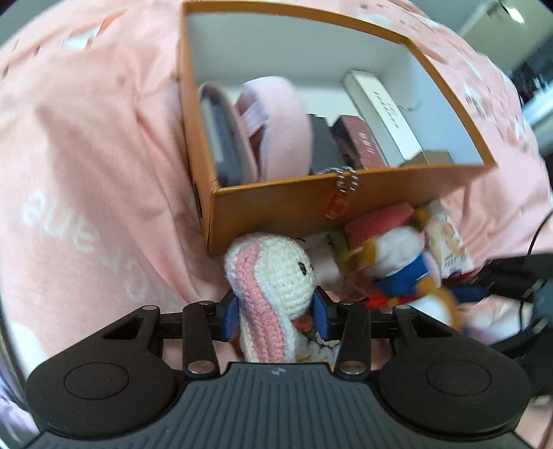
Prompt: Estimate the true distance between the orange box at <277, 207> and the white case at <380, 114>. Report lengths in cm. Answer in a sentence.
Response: The segment joining the orange box at <277, 207> and the white case at <380, 114> has a length of 24.8 centimetres.

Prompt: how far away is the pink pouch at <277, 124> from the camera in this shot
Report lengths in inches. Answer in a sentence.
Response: The z-distance from the camera to the pink pouch at <277, 124> is 5.3 inches.

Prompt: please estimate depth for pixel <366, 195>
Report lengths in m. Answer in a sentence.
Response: Pixel <366, 195> lies at roughly 0.174 metres from the camera.

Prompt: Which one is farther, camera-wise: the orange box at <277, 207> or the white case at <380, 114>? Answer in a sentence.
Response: Of the orange box at <277, 207> and the white case at <380, 114>, the more distant from the viewpoint is the white case.

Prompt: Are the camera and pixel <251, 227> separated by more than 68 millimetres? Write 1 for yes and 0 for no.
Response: 1

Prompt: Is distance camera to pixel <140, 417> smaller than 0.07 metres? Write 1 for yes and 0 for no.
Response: 1

